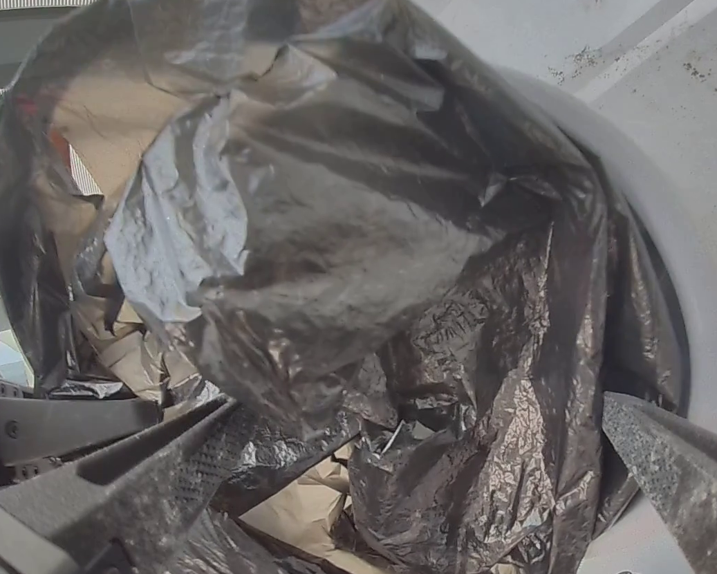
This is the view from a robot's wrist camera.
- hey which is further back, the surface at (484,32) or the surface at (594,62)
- the surface at (484,32)
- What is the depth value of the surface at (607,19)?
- 7.9 inches
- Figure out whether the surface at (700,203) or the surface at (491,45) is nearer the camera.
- the surface at (700,203)
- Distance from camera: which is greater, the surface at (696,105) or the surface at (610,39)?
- the surface at (610,39)
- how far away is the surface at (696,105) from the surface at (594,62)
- 3.8 inches
